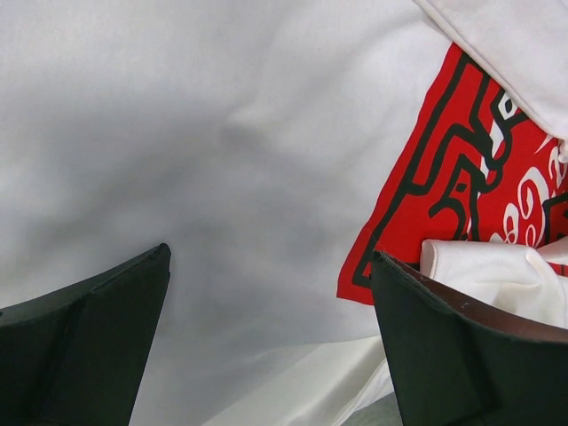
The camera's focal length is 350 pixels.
### For this image, determine the depth of the surface at (354, 74). Give it in cm. Number only.
17.6

### Tell me the distance from the camera to the surface at (59, 64). Give it in cm. Number only.
12.6

### How far from the camera would you say the surface at (292, 280) is (cm)? Number only.
19.8

### Checking: how far is the surface at (59, 64) from the surface at (354, 74) (cm)? Number only.
13.0

### Give me the range from the camera to the surface at (281, 96). Give it in cm. Number only.
16.4

### Along the viewing direction, how far away is the surface at (390, 94) (cm)? Number only.
18.8

### If you measured straight from the surface at (281, 96) to the surface at (234, 25) with a ruler, what would you get (cm)? Number only.
3.6

### If I drew a straight line from the surface at (292, 280) to the surface at (106, 125), how long would it be (cm)? Number only.
12.1

